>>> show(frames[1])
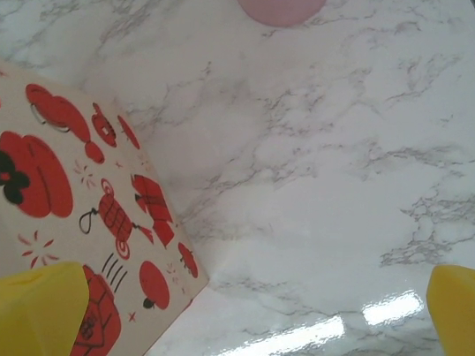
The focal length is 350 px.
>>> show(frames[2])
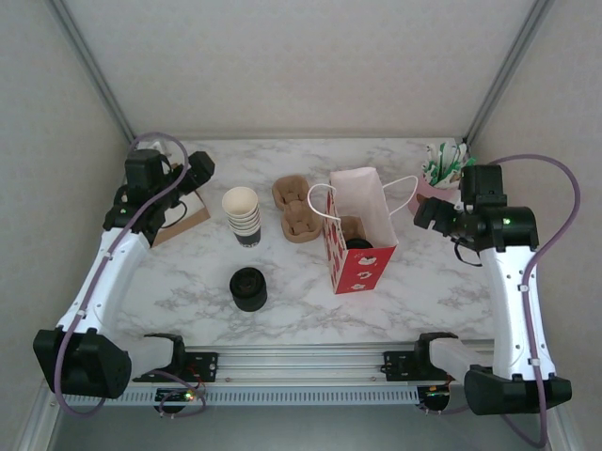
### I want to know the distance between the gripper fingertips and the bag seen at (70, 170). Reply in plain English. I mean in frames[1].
Distance from the fingertips to the bag seen at (70, 170): 18.6 cm.

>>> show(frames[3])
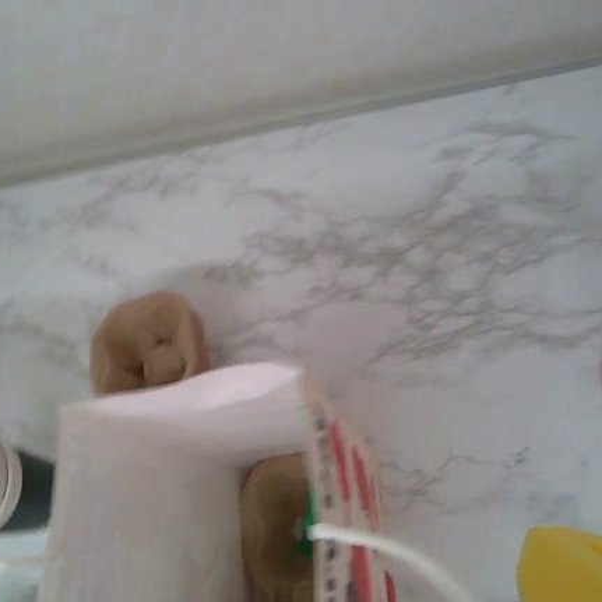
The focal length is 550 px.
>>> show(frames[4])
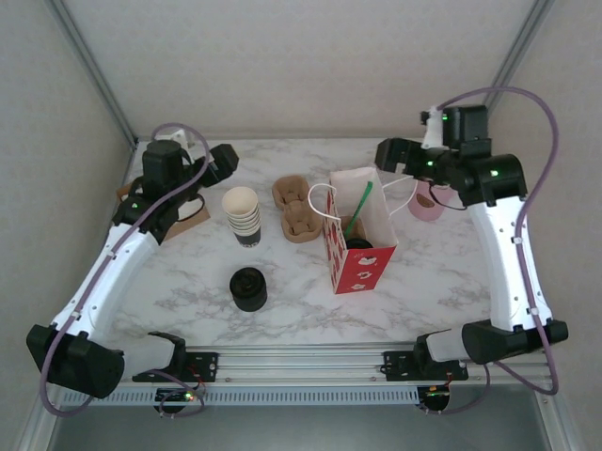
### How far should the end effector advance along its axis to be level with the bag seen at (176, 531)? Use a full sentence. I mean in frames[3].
In the gripper's forward direction, the gap from the tips to the bag seen at (176, 531) measures 18.4 cm.

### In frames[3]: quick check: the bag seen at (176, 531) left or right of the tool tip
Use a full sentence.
For alignment with the bag seen at (176, 531), the direction of travel is left.

